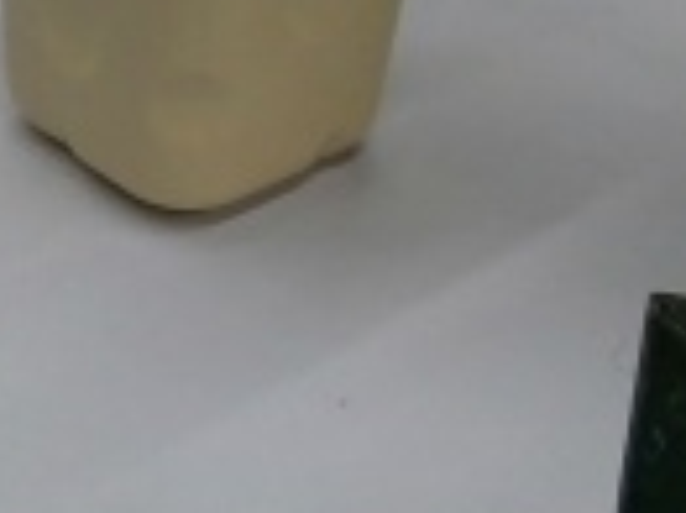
I need to know if the spot at (547, 321) is closer than 60 cm to the camera.
(1) No
(2) Yes
-> (2) Yes
The spot at (405, 337) to the spot at (547, 321), how far?
(1) 6.0 cm
(2) 10.0 cm
(3) 2.2 cm
(4) 3.6 cm
-> (4) 3.6 cm
What's the depth of the spot at (405, 337) in this frame?
(1) 13.2 cm
(2) 18.7 cm
(3) 26.5 cm
-> (3) 26.5 cm
What distance separates the spot at (390, 269) from the camera?
(1) 28.4 cm
(2) 46.4 cm
-> (1) 28.4 cm
I'm trying to figure out if the spot at (426, 248) or the spot at (683, 117) is closer to the camera. Which?
(1) the spot at (683, 117)
(2) the spot at (426, 248)
-> (2) the spot at (426, 248)
